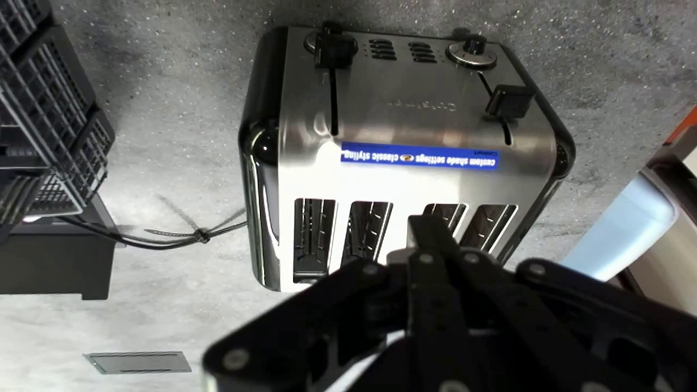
The spot at pixel (580, 224) appears at a camera distance of 733mm.
As the crow flies, the spot at pixel (221, 247) to the spot at pixel (580, 224) is 644mm.
The vector from the spot at pixel (27, 110) to the spot at pixel (104, 182) has a length of 226mm.
The depth of the spot at pixel (104, 182) is 550mm.
The depth of the spot at pixel (310, 115) is 301mm.
Comparing how far the spot at pixel (303, 114) and the spot at pixel (221, 247) are from the camera, the farther is the spot at pixel (221, 247).
